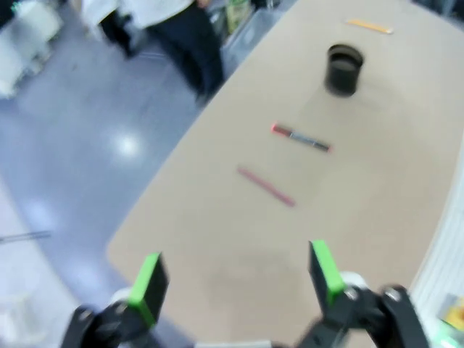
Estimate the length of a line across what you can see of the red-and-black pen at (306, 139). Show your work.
True size: about 13.8 cm
Edge pixels: (272, 126), (330, 149)
Apparent size = sqrt((330 - 272)^2 + (149 - 126)^2) = 62 px
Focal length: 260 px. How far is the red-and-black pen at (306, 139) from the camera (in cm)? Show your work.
Depth = focal length * true size / apparent size = 260 * 13.8 / 62 = 57.9 cm
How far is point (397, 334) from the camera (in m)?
0.066
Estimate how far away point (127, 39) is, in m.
2.015
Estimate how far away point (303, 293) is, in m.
0.457
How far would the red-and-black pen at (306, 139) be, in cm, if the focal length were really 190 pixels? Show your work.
Depth = focal length * true size / apparent size = 190 * 13.8 / 62 = 42.3 cm
